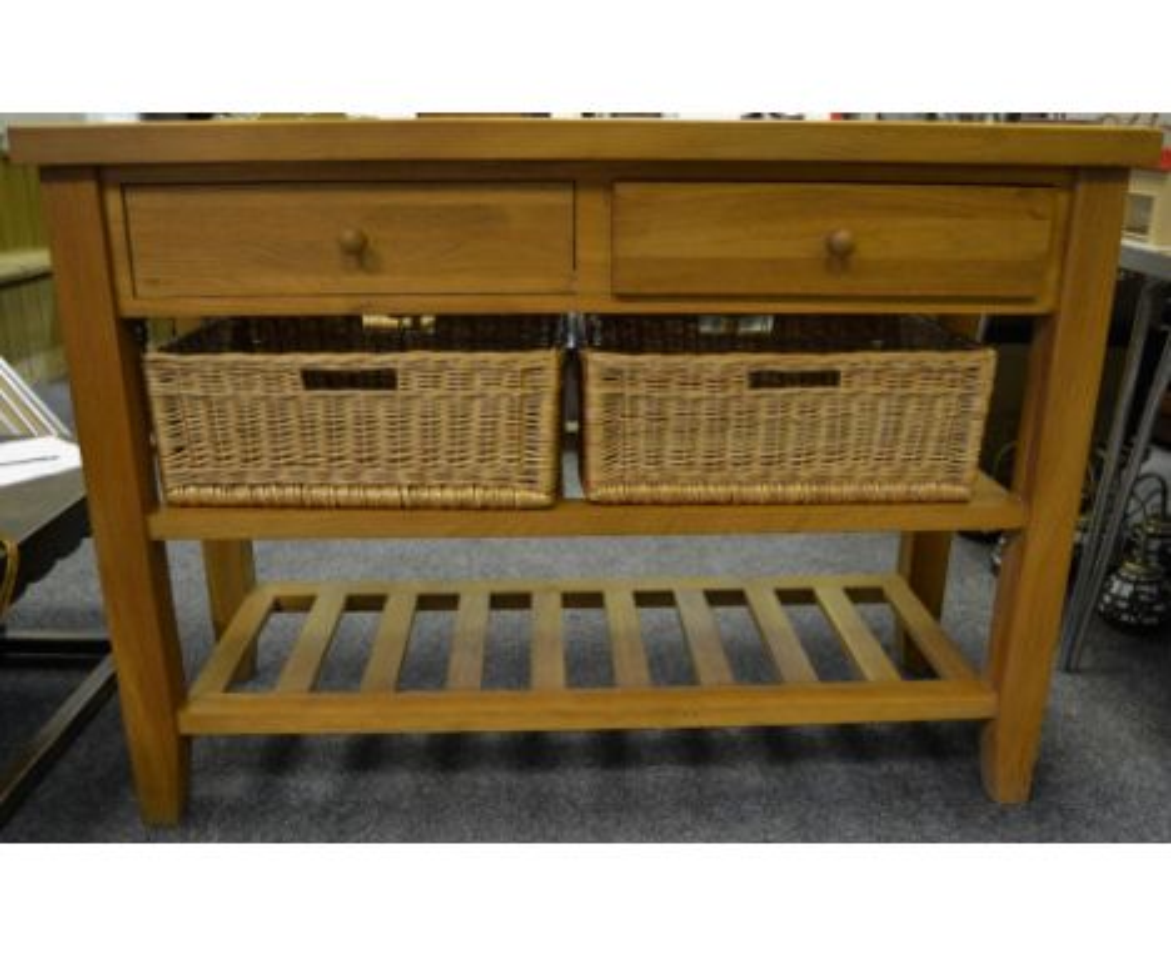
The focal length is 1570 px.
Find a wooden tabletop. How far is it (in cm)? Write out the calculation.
Location: (581, 141)
Endpoints: (11, 141), (1152, 141)
Apparent size = 1152 - 11 = 1141 px
Actual size ≈ 111.6 cm
Depth = focal length × actual size / apparent size = 1570 × 111.6 / 1141 = 153.6 cm
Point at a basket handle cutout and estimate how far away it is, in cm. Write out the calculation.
Location: (349, 379)
Endpoints: (301, 379), (396, 381)
Apparent size = √((396 - 301)² + (381 - 379)²) = 95 px
Actual size ≈ 11.6 cm
Depth = focal length × actual size / apparent size = 1570 × 11.6 / 95 = 191.7 cm
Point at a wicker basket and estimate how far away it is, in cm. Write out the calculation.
Location: (361, 411)
Endpoints: (156, 416), (556, 411)
Apparent size = √((556 - 156)² + (416 - 411)²) = 400 px
Actual size ≈ 42.5 cm
Depth = focal length × actual size / apparent size = 1570 × 42.5 / 400 = 166.8 cm
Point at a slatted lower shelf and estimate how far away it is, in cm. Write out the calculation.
Location: (549, 659)
Endpoints: (211, 659), (962, 659)
Apparent size = 962 - 211 = 751 px
Actual size ≈ 89.5 cm
Depth = focal length × actual size / apparent size = 1570 × 89.5 / 751 = 187.1 cm
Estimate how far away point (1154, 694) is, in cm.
207.6
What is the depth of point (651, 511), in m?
1.698
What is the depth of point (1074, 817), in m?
1.808
